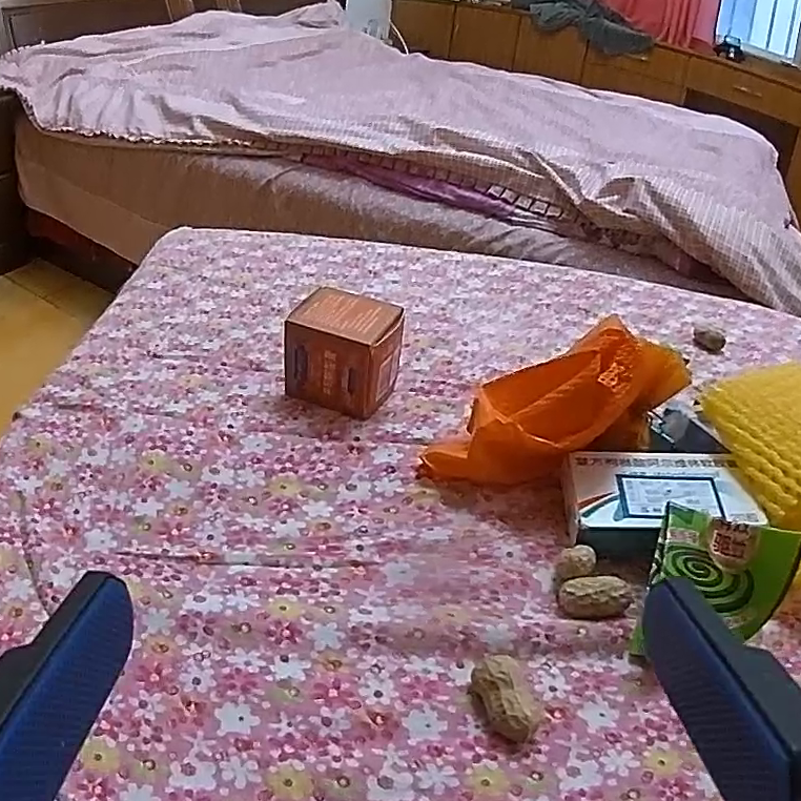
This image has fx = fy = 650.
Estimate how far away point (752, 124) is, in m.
2.544
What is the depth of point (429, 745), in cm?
18.4
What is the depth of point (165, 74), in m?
1.516
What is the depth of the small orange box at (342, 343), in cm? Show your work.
Real span ≈ 5.8 cm
Endpoints: (324, 406), (356, 295)
Apparent span = √((356 - 324)² + (406 - 295)²) = 116 px
Distance from the camera = focal length · real span / apparent span = 650 · 5.8 / 116 = 32.5 cm
